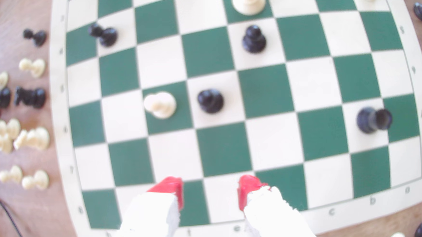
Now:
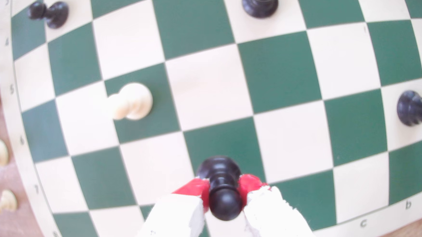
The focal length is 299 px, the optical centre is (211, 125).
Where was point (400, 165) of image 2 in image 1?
[362, 166]
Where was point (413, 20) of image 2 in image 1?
[373, 53]
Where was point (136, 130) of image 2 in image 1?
[162, 125]
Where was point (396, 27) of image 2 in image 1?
[358, 59]
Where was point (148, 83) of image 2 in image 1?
[174, 93]
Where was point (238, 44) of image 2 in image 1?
[237, 71]
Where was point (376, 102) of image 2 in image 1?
[338, 115]
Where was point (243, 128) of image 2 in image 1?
[238, 130]
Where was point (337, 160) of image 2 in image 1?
[307, 157]
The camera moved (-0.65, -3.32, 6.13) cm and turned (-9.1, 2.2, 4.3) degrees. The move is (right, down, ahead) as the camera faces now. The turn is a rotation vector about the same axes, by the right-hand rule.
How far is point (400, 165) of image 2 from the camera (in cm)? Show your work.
Same point in image 1: (362, 166)
Lens distortion: too large to triangulate
Depth by eye ≈ 14.0 cm
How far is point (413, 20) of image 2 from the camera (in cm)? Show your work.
Same point in image 1: (373, 53)
Lens distortion: too large to triangulate
Depth by eye ≈ 12.5 cm
